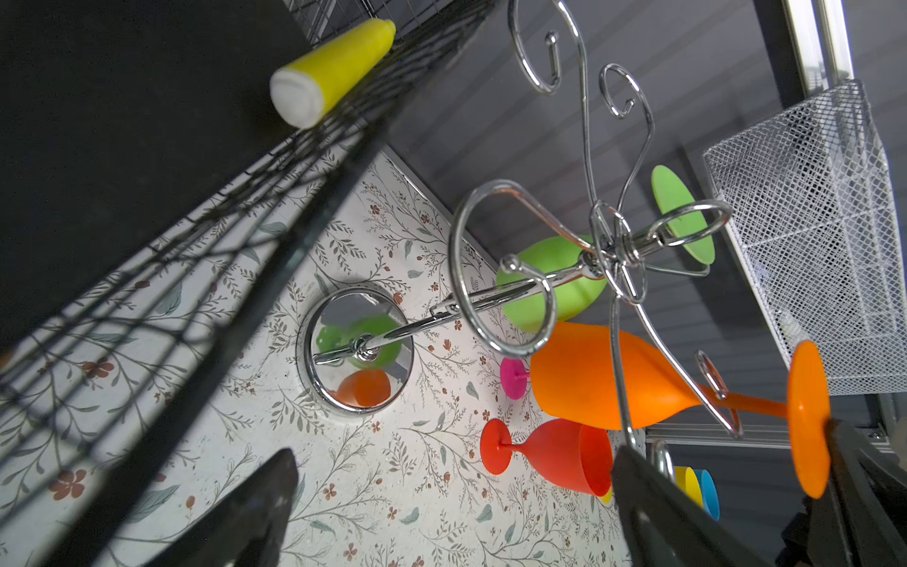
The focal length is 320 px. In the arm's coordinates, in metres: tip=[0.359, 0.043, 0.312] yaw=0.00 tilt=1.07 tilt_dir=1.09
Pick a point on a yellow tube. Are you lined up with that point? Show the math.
Yellow tube: pixel (334, 68)
Where the gripper would land if lowered straight down: (244, 449)
Gap right in the image ≈ -0.053 m (measured in the arm's xy plane; from this camera angle, the point appears right of the landing spot)
Gap up in the image ≈ 0.114 m
Image right, in the arm's axes = (cos(yaw), sin(yaw)) = (cos(0.00), sin(0.00)) = (1.000, 0.000)
Image up, in the arm's axes = (-sin(yaw), cos(yaw)) = (0.000, 1.000)
Move = gap right * image right + gap up * image up = -0.053 * (1.000, 0.000) + 0.114 * (0.000, 1.000) = (-0.053, 0.114) m
Goal = tip + move = (0.359, 0.043) + (-0.053, 0.114) = (0.306, 0.157) m
Length of the move = sqrt((-0.053)^2 + 0.114^2) = 0.126 m
Lined up (within 0.02 m)? 0.126 >= 0.02, so no
